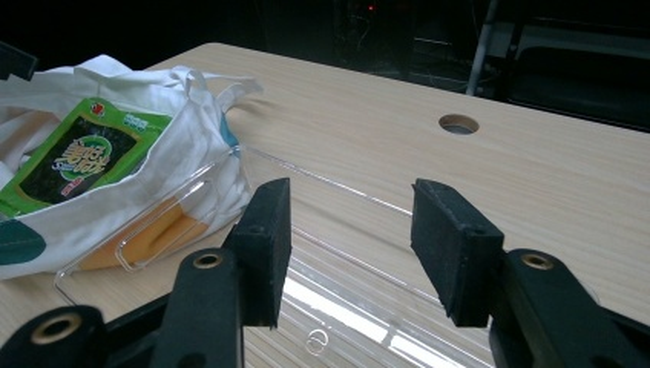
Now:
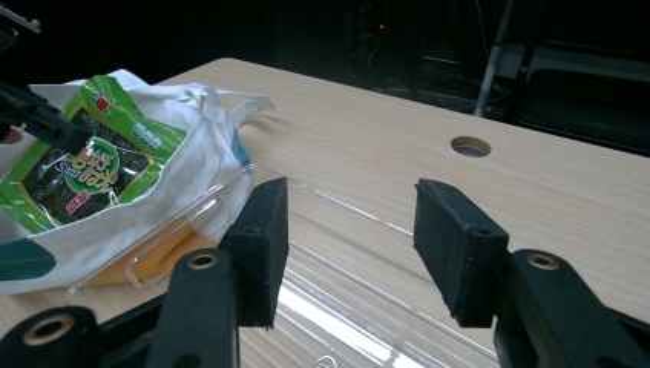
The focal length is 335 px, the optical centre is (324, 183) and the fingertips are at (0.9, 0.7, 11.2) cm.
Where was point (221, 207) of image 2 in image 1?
[210, 190]
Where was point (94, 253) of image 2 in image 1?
[84, 235]
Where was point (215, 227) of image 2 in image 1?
[205, 210]
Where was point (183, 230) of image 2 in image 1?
[172, 212]
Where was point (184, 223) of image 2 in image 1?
[173, 204]
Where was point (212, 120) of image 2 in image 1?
[199, 103]
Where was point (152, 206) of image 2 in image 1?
[141, 186]
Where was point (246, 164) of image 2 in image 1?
[233, 146]
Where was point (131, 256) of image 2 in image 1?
[120, 239]
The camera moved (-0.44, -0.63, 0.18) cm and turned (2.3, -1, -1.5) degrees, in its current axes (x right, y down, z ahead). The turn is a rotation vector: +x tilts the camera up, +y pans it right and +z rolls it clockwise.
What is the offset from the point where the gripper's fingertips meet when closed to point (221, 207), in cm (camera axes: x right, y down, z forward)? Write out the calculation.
Match in image 1: (210, 190)
Lens distortion: small
Without the rotation = (210, 190) rotated by (-2.3, 1, 1.5) degrees = (216, 200)
Parallax in y = 200 − 207 = -7 px, too small to triangulate
Depth ≈ 28.5 cm
Right of the camera = (x − centre x) × depth ÷ focal length = (221 − 324) × 28.5 ÷ 335 = -8.8 cm
Down from the camera = (y − centre y) × depth ÷ focal length = (207 − 183) × 28.5 ÷ 335 = 2.0 cm
From the fingertips = (right, down, depth) − fingertips = (-8.8, 2.0, 28.5) − (0.9, 0.7, 11.2) = (-9.7, 1.3, 17.3) cm
If I closed now, would that point be between the fingertips? no
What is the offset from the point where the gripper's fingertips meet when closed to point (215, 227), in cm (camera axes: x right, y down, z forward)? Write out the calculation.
Match in image 1: (205, 210)
Lens distortion: small
Without the rotation = (205, 210) rotated by (-2.3, 1, 1.5) degrees = (210, 220)
Parallax in y = 220 − 227 = -7 px, too small to triangulate
Depth ≈ 29.1 cm
Right of the camera = (x − centre x) × depth ÷ focal length = (215 − 324) × 29.1 ÷ 335 = -9.5 cm
Down from the camera = (y − centre y) × depth ÷ focal length = (227 − 183) × 29.1 ÷ 335 = 3.8 cm
From the fingertips = (right, down, depth) − fingertips = (-9.5, 3.8, 29.1) − (0.9, 0.7, 11.2) = (-10.4, 3.1, 17.9) cm
If I closed now, would that point be between the fingertips? no
